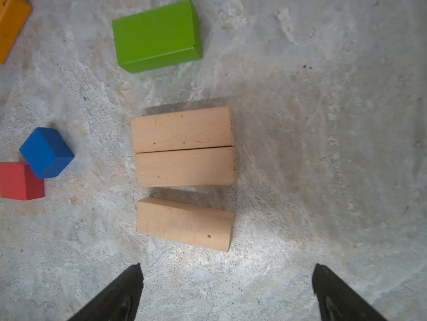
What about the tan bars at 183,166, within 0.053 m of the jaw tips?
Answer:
No
